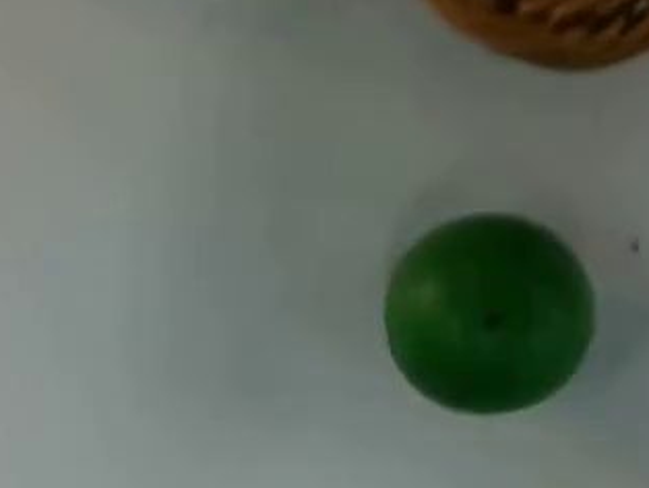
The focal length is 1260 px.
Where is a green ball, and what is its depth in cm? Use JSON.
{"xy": [488, 300], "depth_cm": 24.9}
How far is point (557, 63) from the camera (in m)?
0.22
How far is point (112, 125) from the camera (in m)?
0.29
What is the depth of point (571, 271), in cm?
25.8
